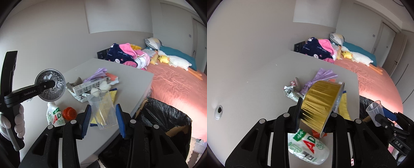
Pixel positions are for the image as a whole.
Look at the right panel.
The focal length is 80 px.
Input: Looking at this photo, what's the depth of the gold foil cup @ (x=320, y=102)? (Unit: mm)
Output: 85 millimetres
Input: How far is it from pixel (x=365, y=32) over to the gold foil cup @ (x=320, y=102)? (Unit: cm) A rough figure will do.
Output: 318 centimetres
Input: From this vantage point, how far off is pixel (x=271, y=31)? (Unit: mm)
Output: 305 millimetres
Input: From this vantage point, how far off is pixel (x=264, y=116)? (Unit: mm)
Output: 187 millimetres
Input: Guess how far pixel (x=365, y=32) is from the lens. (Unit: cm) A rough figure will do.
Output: 189 centimetres
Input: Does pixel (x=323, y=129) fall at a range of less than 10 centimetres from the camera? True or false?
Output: true
